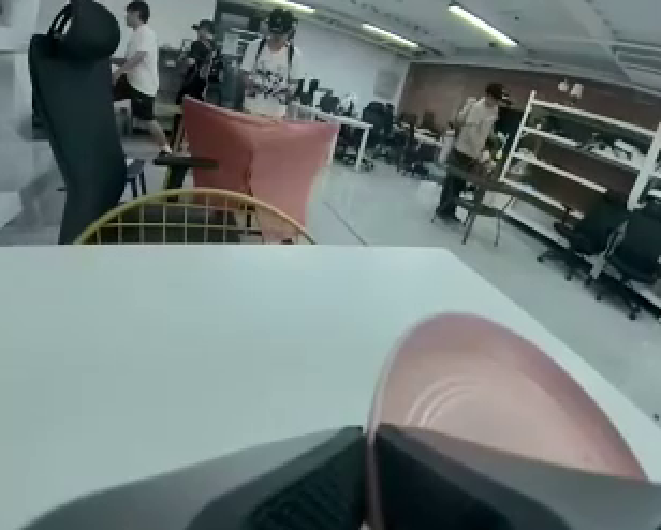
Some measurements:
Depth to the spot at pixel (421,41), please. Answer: The camera is 490.4 centimetres from the spot at pixel (421,41).
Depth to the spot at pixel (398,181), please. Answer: The camera is 464.9 centimetres from the spot at pixel (398,181).
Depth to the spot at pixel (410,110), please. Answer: The camera is 578.0 centimetres from the spot at pixel (410,110).
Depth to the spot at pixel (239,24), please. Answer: The camera is 482.4 centimetres from the spot at pixel (239,24).
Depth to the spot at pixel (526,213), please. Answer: The camera is 419.3 centimetres from the spot at pixel (526,213).
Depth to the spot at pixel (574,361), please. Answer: The camera is 31.1 centimetres from the spot at pixel (574,361).
